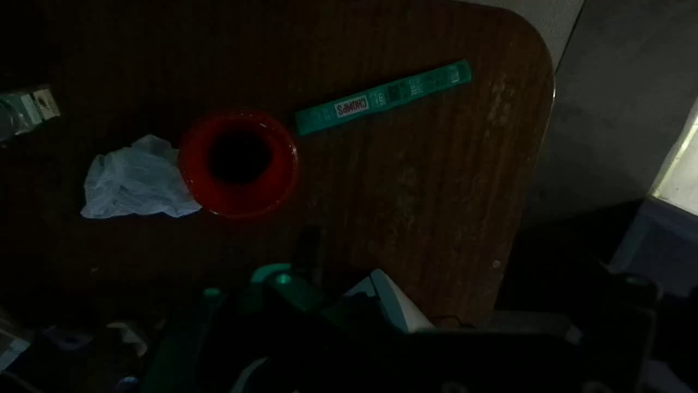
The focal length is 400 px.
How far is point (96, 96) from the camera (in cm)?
48.7
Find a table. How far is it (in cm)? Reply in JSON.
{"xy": [437, 179], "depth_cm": 63.9}
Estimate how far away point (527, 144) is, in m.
0.648
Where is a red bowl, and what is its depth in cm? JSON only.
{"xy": [238, 163], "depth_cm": 55.7}
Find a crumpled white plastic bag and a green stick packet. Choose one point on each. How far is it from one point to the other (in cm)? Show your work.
Crumpled white plastic bag: pixel (136, 179), depth ≈ 52.1 cm
Green stick packet: pixel (385, 96), depth ≈ 55.3 cm
Gap across the image ≈ 34.6 cm
Depth gap = 55.3 - 52.1 = 3.2 cm
Straight-line distance = sqrt(gap across the image^2 + depth gap^2) = sqrt(34.6^2 + 3.2^2) = 34.7 cm
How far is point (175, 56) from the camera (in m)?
0.488
